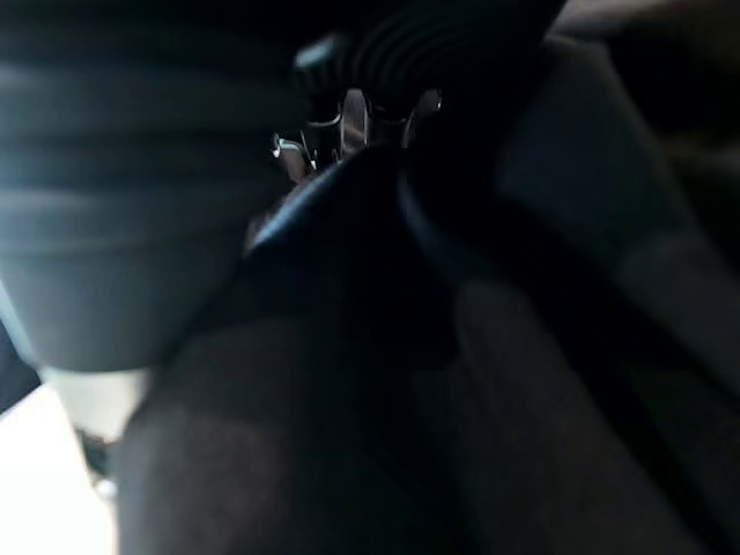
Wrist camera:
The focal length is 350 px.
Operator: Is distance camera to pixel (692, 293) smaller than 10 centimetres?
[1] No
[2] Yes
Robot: [2] Yes
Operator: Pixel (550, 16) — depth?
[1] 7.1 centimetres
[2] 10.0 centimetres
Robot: [1] 7.1 centimetres
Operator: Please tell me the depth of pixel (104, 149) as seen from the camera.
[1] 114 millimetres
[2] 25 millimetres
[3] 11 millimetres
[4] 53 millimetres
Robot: [4] 53 millimetres
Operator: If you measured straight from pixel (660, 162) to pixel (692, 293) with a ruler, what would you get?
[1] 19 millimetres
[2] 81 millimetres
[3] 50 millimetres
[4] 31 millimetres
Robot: [4] 31 millimetres
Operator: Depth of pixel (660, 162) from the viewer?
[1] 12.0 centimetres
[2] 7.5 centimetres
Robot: [2] 7.5 centimetres
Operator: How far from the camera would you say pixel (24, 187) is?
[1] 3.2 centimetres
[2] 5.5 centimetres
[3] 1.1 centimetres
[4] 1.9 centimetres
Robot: [2] 5.5 centimetres
